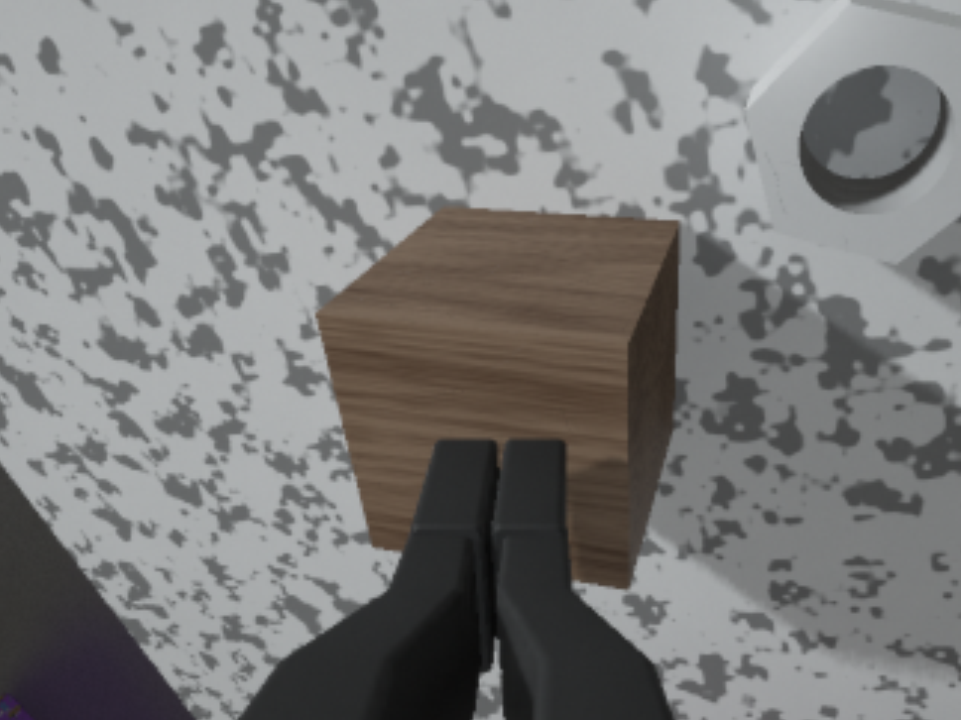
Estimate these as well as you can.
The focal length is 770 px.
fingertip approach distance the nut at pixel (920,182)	0.022m
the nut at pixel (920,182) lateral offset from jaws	0.061m right
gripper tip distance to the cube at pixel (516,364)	0.022m
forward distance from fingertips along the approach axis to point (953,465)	0.032m
